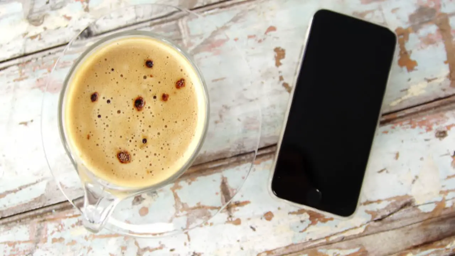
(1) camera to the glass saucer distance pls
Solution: 41 cm.
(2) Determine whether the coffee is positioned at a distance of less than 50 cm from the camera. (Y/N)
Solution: Y.
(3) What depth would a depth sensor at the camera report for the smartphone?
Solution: 41 cm.
